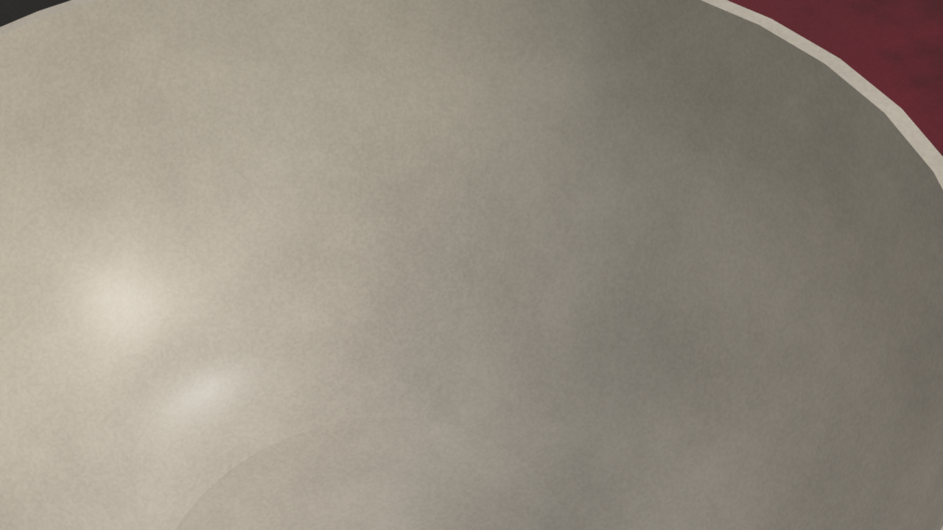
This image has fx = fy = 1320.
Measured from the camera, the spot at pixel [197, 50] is two hundred sixty-two millimetres away.
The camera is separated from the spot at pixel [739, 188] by two hundred thirty-eight millimetres.
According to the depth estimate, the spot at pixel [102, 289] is two hundred sixty-one millimetres from the camera.
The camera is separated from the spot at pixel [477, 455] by two hundred fifty-five millimetres.
